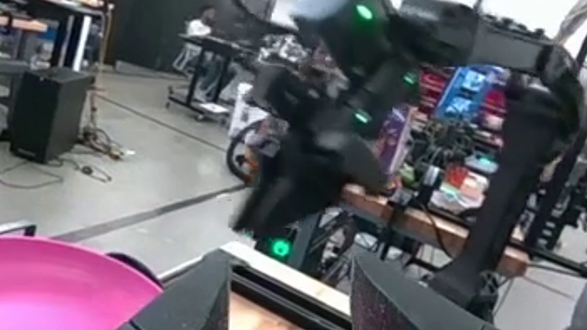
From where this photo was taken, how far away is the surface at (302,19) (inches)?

17.7 inches

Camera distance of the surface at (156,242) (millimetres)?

3012 millimetres

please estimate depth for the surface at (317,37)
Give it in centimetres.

44.2 centimetres

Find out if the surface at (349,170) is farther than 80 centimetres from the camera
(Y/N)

N

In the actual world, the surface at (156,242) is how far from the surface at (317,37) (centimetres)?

274.4 centimetres

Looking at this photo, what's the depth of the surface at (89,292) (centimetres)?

35.7 centimetres

